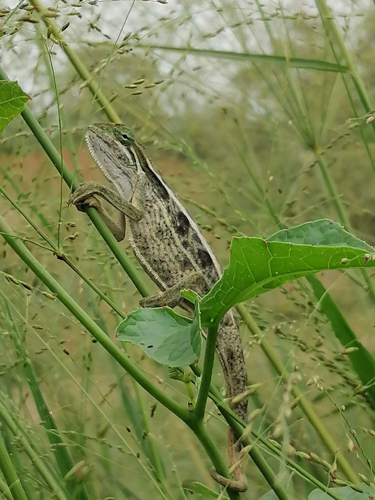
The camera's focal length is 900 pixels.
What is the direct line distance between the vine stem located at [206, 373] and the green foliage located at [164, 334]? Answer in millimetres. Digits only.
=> 27
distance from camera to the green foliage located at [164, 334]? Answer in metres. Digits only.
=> 0.362
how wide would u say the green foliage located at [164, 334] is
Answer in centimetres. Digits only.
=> 2.1
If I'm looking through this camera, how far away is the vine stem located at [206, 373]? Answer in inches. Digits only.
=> 13.6
